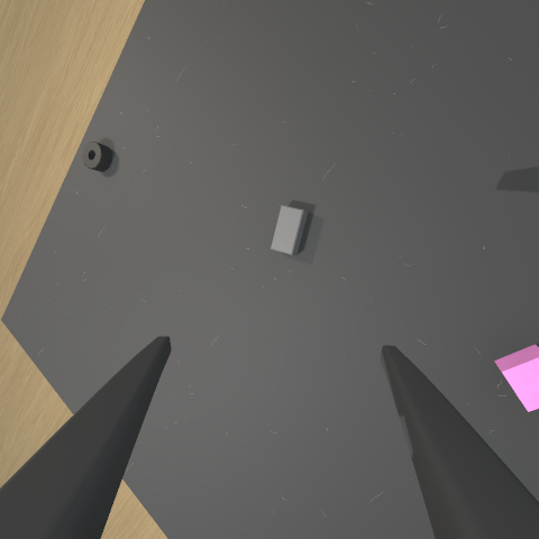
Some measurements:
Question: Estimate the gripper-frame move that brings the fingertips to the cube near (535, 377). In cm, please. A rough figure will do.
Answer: right 17; down 8; forward 7

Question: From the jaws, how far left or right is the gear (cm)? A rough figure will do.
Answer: left 22

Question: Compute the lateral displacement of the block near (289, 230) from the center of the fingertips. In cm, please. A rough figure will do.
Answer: right 1

